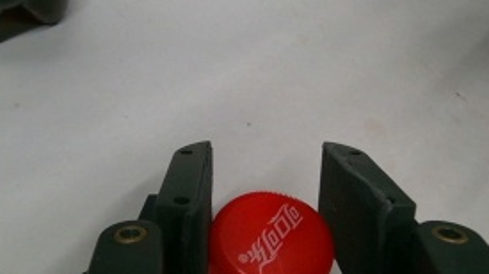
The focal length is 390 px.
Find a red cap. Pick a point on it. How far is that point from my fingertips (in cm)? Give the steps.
Where the fingertips would meet: at (273, 198), depth ≈ 11.4 cm
Red cap: at (271, 253), depth ≈ 8.5 cm
Forward = object depth - fingertip depth = 8.5 - 11.4 = -2.9 cm
Right of the fingertips ≈ -0.3 cm
Down from the fingertips ≈ 1.0 cm
Total distance = √(forward² + right² + down²) = √((-2.9)² + (-0.3)² + 1.0²) = 3.1 cm
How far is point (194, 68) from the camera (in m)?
0.143
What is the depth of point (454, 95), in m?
0.157
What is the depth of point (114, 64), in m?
0.137
